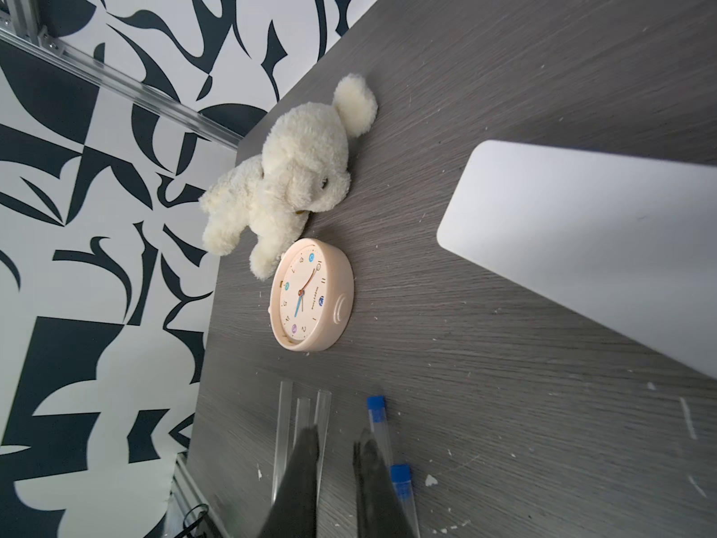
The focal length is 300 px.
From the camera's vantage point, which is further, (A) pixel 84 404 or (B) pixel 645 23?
(A) pixel 84 404

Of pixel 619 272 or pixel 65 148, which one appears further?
pixel 65 148

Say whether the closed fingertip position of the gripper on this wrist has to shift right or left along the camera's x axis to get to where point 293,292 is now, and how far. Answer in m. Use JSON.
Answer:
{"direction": "left", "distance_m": 0.078}

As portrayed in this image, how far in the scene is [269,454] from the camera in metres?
0.391

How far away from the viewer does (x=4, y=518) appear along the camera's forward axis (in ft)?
1.553

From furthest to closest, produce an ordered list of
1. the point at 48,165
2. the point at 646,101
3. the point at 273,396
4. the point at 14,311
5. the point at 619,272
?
the point at 48,165, the point at 14,311, the point at 273,396, the point at 646,101, the point at 619,272

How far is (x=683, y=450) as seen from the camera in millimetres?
147

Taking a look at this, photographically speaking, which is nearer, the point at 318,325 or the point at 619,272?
the point at 619,272

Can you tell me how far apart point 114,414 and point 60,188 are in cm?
42.5

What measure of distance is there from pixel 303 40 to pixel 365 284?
0.463 metres

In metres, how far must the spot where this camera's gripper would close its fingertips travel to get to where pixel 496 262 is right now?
0.123

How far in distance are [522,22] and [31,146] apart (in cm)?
78.9

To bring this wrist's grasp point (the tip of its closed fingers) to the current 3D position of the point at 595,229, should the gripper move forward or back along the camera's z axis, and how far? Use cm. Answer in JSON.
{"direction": "forward", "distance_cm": 4.6}

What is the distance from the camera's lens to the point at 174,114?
26.99 inches

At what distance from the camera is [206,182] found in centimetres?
73.0

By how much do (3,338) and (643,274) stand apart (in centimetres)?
81.5

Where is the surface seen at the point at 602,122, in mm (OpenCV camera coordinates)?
(152, -86, 195)

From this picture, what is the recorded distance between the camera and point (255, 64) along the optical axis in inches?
23.52

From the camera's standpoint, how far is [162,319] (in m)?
0.648

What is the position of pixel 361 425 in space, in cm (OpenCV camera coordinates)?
(0.2, 14.0, 28.7)

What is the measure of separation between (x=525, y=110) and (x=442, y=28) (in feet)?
0.491

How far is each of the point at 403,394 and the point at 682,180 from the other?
21.5 centimetres

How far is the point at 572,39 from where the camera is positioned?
0.218 meters

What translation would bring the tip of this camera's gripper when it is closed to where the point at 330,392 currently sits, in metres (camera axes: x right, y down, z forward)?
(-0.028, 0.076, 0.233)

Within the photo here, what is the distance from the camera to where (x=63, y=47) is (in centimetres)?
56.6

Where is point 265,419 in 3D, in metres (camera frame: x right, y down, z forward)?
(-0.131, 0.197, 0.415)

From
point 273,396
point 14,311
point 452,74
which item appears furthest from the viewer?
point 14,311
